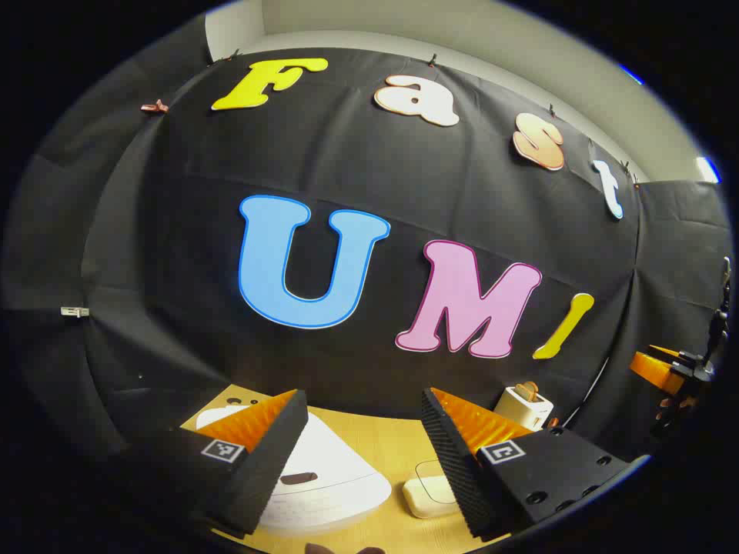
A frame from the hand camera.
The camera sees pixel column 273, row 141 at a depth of 0.476m.
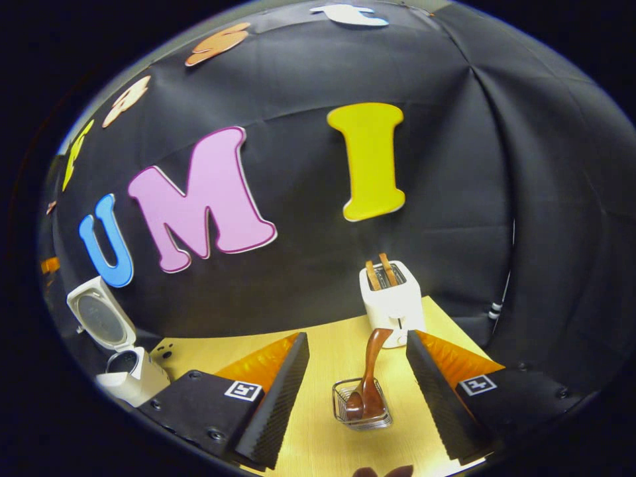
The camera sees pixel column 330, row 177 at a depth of 0.444m.
